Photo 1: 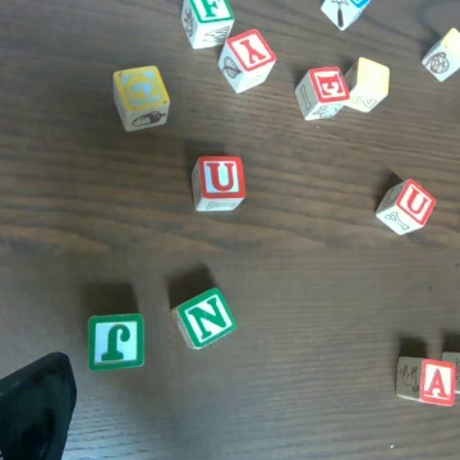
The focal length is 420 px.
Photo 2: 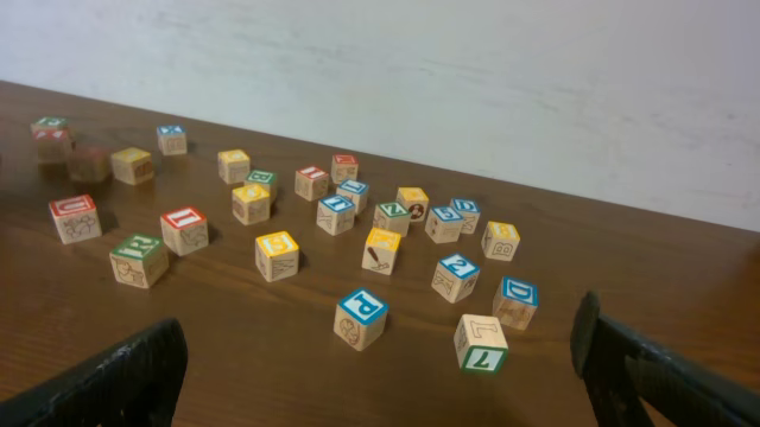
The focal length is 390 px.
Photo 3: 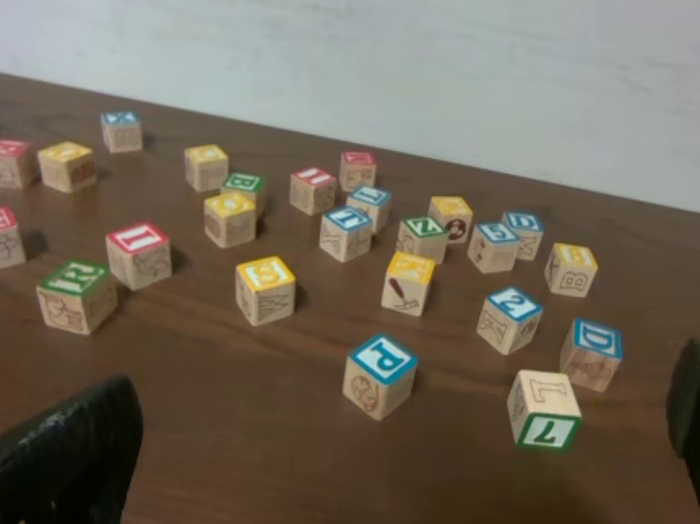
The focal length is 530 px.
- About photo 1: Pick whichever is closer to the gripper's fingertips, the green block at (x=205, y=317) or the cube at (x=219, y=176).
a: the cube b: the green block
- b
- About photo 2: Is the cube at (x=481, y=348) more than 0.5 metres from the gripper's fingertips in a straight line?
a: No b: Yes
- a
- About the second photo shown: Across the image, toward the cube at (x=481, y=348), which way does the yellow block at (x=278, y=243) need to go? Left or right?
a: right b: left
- a
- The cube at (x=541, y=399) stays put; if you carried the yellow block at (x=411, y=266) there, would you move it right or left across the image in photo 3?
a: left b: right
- b
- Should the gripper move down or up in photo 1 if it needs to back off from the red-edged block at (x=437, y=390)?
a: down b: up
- b
